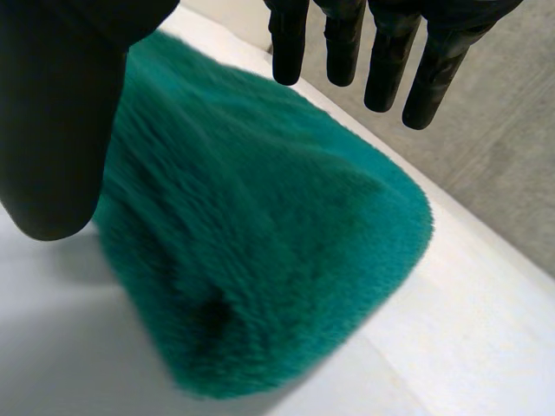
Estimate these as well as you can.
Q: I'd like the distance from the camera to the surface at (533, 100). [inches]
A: ~22 in
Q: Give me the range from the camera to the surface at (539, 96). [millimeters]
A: ~545 mm
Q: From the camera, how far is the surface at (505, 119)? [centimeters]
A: ~58 cm
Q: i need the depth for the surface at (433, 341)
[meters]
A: ~0.19 m
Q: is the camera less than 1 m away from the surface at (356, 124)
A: Yes
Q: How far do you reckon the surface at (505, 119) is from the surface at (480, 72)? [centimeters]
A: ~9 cm
